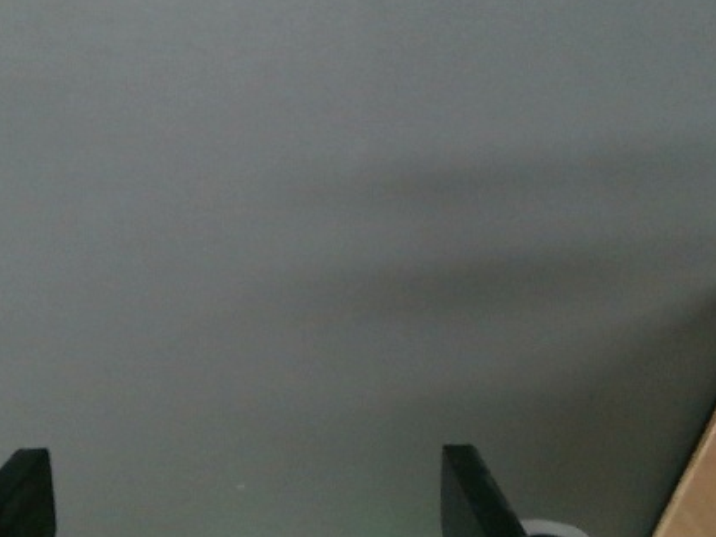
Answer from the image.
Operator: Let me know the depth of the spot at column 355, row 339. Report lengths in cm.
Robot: 57.7 centimeters
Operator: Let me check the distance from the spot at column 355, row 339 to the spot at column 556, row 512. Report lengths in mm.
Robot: 262 millimeters
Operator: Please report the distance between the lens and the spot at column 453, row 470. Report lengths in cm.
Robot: 13.9 centimeters
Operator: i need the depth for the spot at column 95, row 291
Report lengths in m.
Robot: 0.547 meters
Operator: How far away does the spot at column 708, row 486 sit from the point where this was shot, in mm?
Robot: 597 millimeters
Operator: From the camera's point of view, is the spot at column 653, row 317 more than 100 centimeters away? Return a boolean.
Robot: False
